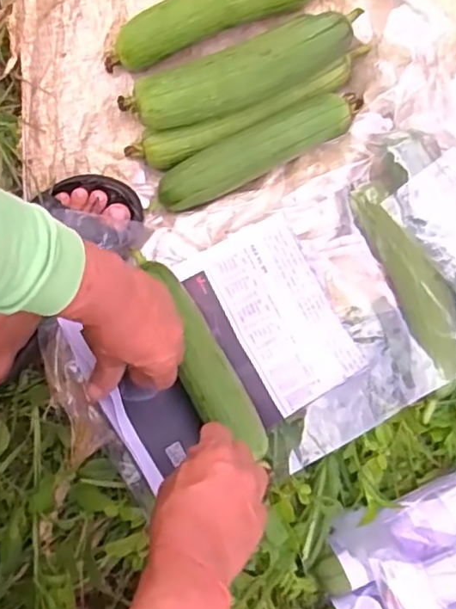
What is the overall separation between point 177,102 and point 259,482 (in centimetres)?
36.9

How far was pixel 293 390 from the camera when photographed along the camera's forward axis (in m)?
0.627

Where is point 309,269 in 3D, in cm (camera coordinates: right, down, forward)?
(8.0, -3.7, 62.0)

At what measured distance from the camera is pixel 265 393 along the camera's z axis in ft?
2.098

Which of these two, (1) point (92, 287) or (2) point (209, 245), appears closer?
(1) point (92, 287)

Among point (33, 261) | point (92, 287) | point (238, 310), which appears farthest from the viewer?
point (238, 310)

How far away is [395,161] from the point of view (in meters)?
0.625

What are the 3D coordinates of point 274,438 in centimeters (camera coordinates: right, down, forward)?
(4.3, 13.1, 62.1)

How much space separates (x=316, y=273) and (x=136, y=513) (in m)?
0.290

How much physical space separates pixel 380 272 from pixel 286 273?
0.365 ft

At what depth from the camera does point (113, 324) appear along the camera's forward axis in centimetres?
46.1

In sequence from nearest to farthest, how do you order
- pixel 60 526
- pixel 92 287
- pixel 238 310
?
1. pixel 92 287
2. pixel 60 526
3. pixel 238 310

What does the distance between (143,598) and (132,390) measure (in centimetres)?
23.7

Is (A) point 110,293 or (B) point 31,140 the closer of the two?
(A) point 110,293

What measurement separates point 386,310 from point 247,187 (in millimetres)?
197

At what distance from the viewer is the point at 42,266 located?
0.374m

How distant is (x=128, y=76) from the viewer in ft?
2.214

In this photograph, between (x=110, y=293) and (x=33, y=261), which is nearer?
(x=33, y=261)

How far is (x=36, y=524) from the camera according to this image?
0.563 meters

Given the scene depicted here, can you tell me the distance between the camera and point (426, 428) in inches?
26.69

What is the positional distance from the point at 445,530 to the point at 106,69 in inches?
23.78

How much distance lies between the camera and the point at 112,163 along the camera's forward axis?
0.660 metres

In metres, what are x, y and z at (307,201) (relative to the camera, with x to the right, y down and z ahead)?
(0.086, -0.115, 0.668)
